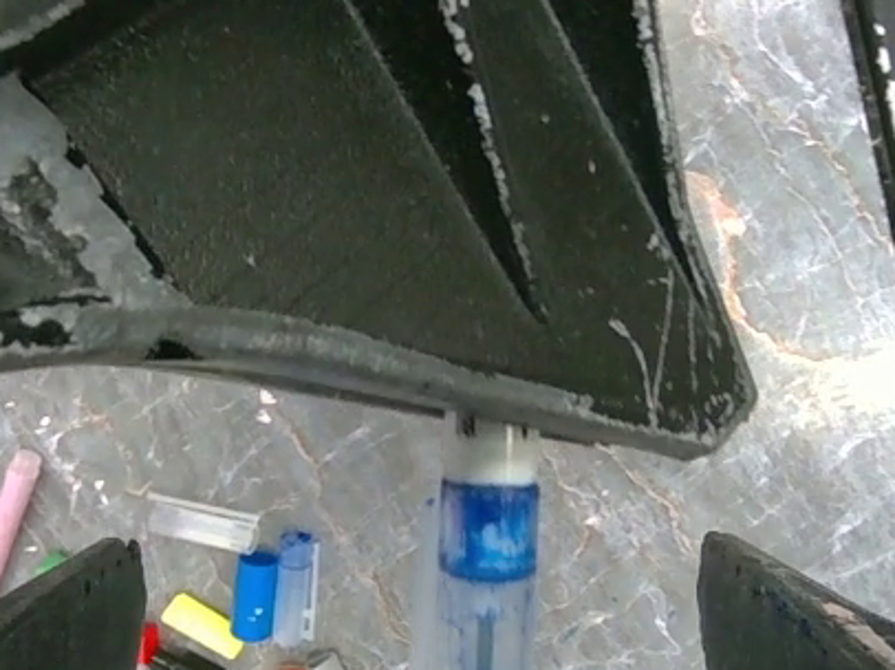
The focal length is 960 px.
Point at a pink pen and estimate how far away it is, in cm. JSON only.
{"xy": [20, 472], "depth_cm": 36.5}
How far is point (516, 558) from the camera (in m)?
0.109
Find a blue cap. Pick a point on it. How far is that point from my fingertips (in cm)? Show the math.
Where the fingertips would meet: pixel (416, 556), depth ≈ 14.9 cm
Blue cap: pixel (254, 582), depth ≈ 34.4 cm
Ahead = object depth − fingertip depth = 34.4 − 14.9 = 19.5 cm
Right of the fingertips ≈ -6.1 cm
Down from the fingertips ≈ 3.4 cm
Straight-line distance = √(ahead² + right² + down²) = √(19.5² + (-6.1)² + 3.4²) = 20.7 cm
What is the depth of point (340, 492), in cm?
34.1
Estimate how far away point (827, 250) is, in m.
0.288
